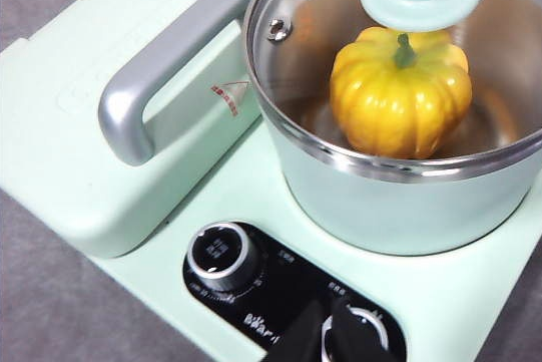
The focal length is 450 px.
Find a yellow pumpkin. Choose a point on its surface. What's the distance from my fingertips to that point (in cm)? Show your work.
Where the fingertips would meet: pixel (328, 316), depth ≈ 12.3 cm
Yellow pumpkin: pixel (400, 84), depth ≈ 23.8 cm
Forward = object depth − fingertip depth = 23.8 − 12.3 = 11.5 cm
Right of the fingertips ≈ 3.9 cm
Down from the fingertips ≈ -9.5 cm
Distance = √(forward² + right² + down²) = √(11.5² + 3.9² + (-9.5)²) = 15.4 cm
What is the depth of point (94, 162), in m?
0.257
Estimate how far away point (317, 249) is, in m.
0.255
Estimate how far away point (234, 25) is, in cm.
28.3
